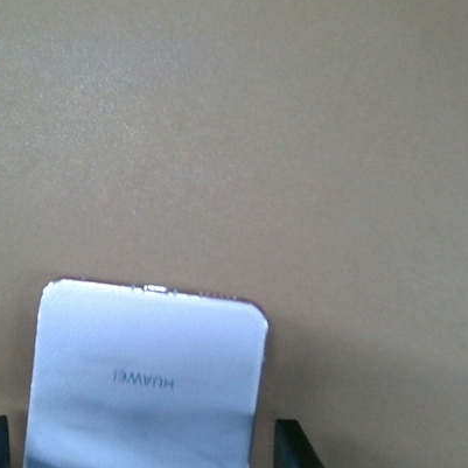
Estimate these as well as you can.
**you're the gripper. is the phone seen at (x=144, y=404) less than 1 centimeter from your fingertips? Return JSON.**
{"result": false}

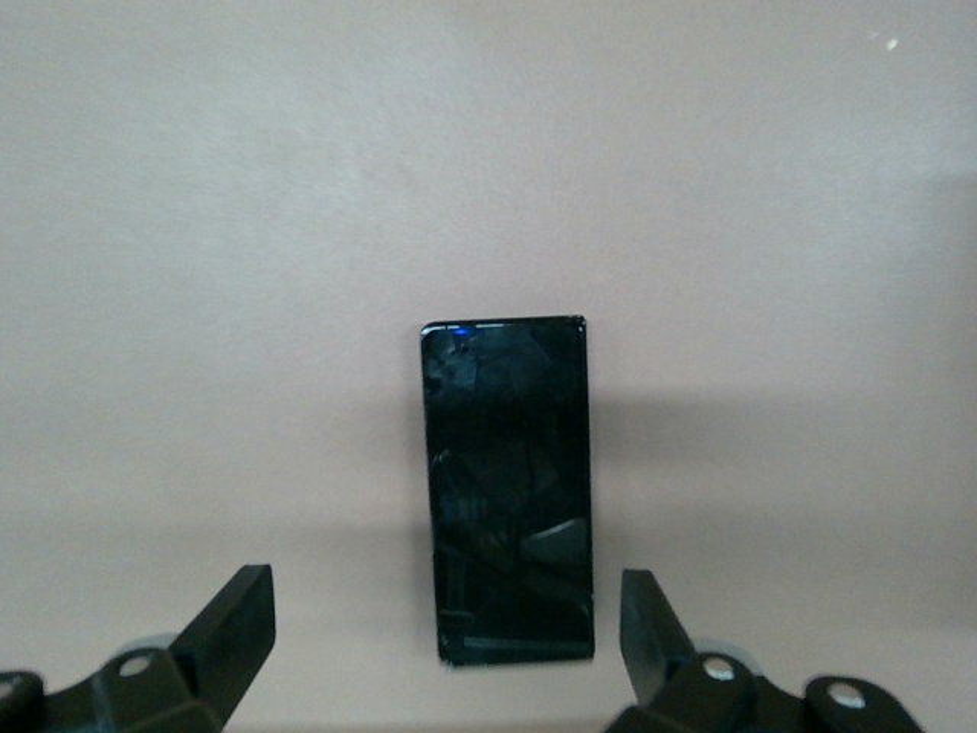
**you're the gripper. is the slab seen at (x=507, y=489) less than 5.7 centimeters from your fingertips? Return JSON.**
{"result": false}

